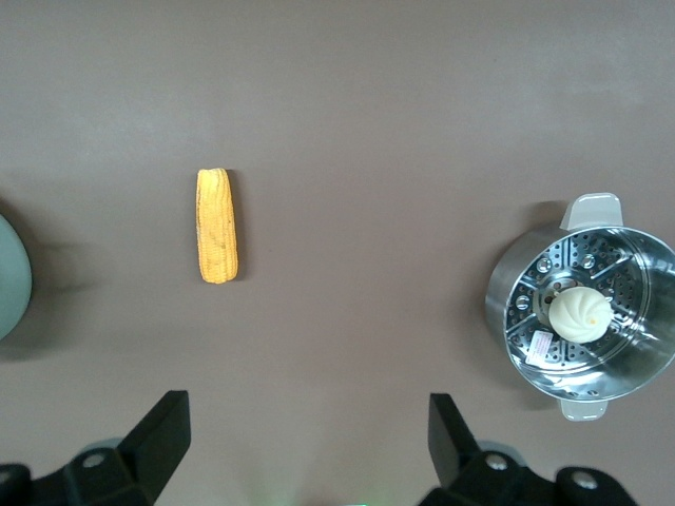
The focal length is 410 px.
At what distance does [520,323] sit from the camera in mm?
597

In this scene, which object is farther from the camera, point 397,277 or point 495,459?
point 397,277

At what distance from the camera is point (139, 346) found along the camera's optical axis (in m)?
0.628

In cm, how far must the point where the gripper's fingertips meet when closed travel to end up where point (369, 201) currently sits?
43.0

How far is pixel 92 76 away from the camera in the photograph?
21.28 inches

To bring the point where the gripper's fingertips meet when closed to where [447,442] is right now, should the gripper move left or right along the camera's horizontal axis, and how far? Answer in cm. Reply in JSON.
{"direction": "right", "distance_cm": 4.3}

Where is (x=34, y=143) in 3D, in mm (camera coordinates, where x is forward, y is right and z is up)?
(563, -426, 154)

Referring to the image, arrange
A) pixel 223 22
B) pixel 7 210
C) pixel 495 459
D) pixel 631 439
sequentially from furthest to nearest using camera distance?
pixel 631 439, pixel 7 210, pixel 223 22, pixel 495 459

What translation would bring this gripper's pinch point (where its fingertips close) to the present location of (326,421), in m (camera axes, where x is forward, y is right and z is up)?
(0.485, -0.011, -0.206)

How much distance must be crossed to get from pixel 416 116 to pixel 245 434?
55.3 cm

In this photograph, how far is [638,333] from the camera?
0.572m

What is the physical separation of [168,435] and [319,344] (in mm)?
495

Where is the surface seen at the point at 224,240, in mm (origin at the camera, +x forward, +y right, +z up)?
(549, -156, 18)

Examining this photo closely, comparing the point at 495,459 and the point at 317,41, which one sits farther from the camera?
the point at 317,41

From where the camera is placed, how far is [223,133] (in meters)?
0.554

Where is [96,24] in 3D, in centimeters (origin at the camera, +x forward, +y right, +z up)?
(52.6, -31.7, 30.0)

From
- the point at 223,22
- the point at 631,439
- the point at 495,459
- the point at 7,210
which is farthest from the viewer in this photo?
the point at 631,439

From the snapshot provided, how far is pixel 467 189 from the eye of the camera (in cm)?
56.2

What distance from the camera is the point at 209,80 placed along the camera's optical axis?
0.538 meters

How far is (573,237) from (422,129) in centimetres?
26.2

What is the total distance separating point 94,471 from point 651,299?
0.679m

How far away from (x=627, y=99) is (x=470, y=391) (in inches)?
18.19

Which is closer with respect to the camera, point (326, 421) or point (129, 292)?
point (129, 292)

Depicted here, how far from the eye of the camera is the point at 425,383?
62.9 centimetres

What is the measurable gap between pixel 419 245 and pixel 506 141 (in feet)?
0.594

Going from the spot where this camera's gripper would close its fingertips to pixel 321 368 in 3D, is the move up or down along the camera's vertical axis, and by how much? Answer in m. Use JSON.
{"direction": "down", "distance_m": 0.116}

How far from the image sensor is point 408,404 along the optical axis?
0.638 metres
